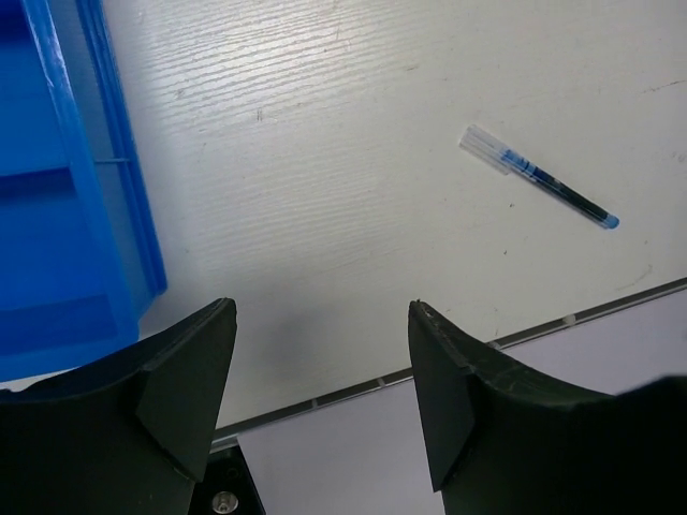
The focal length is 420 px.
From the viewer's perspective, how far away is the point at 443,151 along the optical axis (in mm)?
288

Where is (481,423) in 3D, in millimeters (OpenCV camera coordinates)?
(26, 29, 74)

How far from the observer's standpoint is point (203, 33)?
24.7 centimetres

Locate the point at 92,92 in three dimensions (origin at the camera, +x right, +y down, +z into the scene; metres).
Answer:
(-0.120, -0.084, 0.207)

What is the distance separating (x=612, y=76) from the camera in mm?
295

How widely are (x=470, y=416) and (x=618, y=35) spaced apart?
32.8 cm

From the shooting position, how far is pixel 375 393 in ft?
1.054

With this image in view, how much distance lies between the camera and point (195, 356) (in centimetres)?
10.9

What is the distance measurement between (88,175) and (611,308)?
1.239 feet

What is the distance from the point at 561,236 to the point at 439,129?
129mm

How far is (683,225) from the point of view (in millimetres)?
334

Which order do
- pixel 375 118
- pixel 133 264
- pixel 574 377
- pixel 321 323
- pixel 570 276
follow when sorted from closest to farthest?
pixel 133 264, pixel 375 118, pixel 321 323, pixel 570 276, pixel 574 377

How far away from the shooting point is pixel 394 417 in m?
0.329

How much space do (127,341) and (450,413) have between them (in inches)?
6.42

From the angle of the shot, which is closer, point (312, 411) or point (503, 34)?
point (503, 34)

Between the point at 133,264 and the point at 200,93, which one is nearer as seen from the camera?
the point at 133,264

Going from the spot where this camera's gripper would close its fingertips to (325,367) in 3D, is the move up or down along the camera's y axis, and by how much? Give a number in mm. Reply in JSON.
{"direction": "down", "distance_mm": 61}

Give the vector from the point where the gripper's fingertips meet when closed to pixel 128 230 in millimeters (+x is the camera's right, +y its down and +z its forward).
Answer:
(-107, -34, 78)

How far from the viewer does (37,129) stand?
241mm

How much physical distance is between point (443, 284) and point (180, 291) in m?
0.186

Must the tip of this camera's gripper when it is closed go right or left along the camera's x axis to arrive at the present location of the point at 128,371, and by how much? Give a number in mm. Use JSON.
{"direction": "left", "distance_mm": 36}

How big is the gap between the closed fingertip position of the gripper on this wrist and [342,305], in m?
0.154

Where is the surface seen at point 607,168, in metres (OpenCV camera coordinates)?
(0.203, -0.069, 0.311)

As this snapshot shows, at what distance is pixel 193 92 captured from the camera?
25.4 cm

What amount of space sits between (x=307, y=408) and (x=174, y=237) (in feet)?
0.518

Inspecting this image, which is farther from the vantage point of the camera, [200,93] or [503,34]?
[503,34]

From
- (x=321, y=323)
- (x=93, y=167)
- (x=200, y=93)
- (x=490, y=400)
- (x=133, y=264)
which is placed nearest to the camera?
(x=490, y=400)
